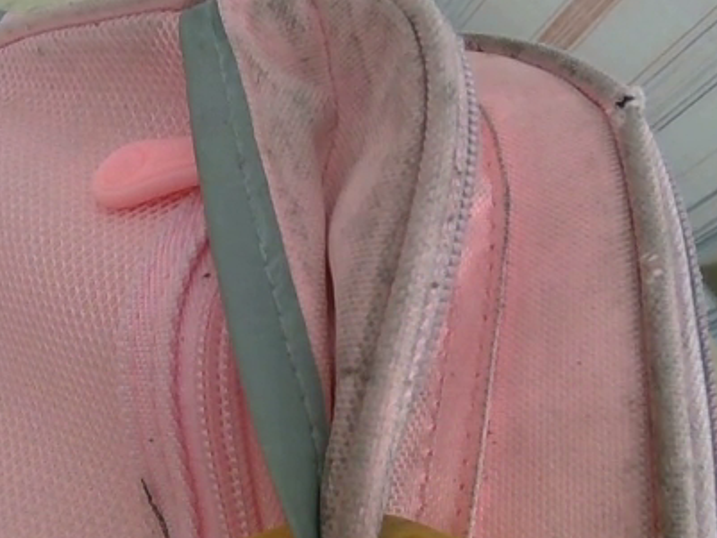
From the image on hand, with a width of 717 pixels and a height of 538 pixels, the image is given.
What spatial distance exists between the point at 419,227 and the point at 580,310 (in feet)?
0.112

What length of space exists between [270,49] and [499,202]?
1.89 inches

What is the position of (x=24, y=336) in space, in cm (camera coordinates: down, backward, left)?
(1.4, -14.5, 7.1)

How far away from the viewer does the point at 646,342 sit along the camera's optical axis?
10.1 centimetres

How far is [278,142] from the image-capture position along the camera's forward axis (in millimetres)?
115

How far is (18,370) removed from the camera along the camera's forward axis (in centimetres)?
14.4

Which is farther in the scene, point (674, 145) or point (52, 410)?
point (674, 145)

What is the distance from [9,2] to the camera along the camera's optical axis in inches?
16.07

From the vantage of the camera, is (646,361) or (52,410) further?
(52,410)

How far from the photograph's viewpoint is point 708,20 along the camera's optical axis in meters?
0.571

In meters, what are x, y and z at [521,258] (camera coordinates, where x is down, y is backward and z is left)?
(-0.002, -0.115, -0.026)

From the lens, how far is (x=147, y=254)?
144mm

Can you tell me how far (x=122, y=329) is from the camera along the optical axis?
0.140 meters

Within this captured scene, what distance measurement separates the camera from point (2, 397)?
14.4 centimetres

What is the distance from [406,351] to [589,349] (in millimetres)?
36

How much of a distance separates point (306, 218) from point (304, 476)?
0.043m

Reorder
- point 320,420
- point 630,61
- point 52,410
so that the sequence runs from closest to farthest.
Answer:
point 320,420, point 52,410, point 630,61

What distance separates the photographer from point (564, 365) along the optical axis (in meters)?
0.105

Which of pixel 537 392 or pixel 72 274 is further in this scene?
pixel 72 274

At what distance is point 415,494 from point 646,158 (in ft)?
0.207

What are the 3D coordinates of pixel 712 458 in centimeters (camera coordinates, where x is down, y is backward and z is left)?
(2.5, -9.1, -4.6)

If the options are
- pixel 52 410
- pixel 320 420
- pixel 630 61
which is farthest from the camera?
pixel 630 61

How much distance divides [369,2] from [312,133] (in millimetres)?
23
